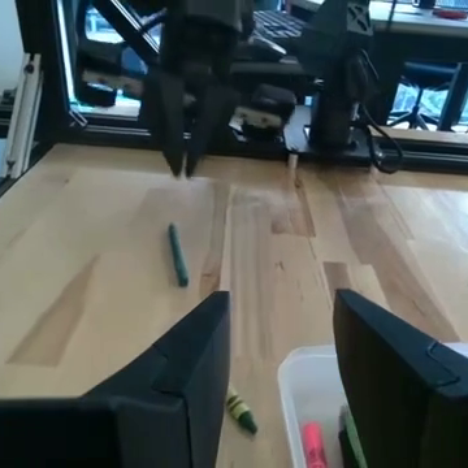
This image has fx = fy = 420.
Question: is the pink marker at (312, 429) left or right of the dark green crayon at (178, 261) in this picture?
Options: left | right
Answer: right

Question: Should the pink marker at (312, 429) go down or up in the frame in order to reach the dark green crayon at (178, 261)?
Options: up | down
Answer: up

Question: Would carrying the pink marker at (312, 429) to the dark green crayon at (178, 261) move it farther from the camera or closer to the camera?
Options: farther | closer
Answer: farther

